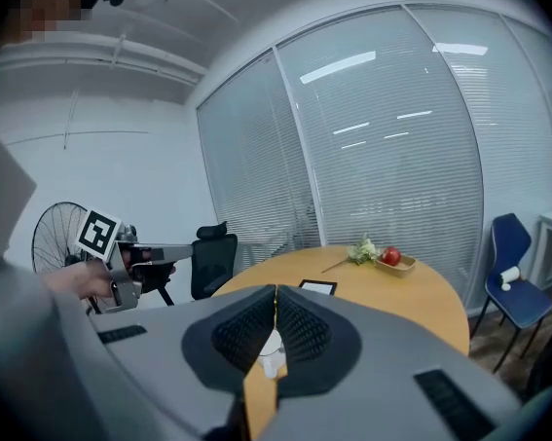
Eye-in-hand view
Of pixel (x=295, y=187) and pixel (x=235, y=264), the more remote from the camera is pixel (x=235, y=264).
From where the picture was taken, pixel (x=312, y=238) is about 104 cm away.
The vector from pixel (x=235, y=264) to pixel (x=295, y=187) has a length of 111 cm.
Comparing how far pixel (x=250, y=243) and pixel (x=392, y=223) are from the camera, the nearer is pixel (x=392, y=223).
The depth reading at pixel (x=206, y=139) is 136 cm.
